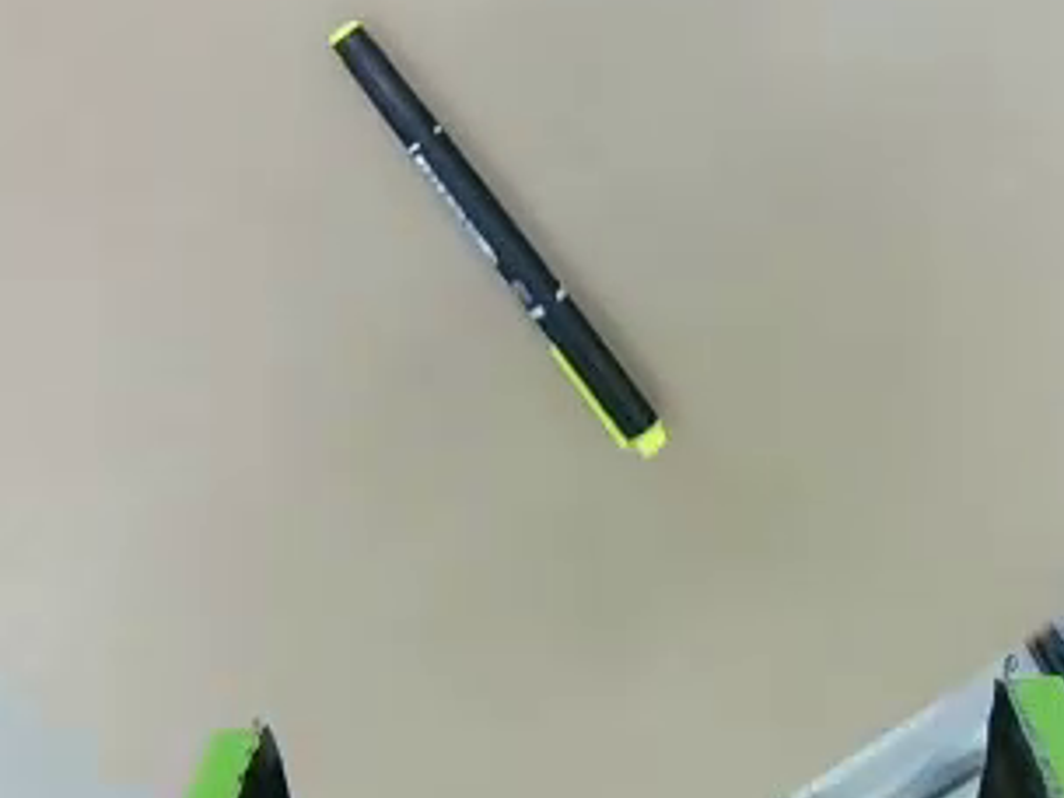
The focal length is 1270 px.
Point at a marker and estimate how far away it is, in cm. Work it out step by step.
Pixel: (582, 355)
Edge pixels: (341, 33), (656, 453)
Span in pixels = √((656 - 341)² + (453 - 33)²) = 525 px
Real span ≈ 13.4 cm
Depth = focal length × real span / span in pixels = 1270 × 13.4 / 525 = 32.4 cm
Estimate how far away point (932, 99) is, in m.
0.299
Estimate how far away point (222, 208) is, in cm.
32.7
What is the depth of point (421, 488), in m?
0.347
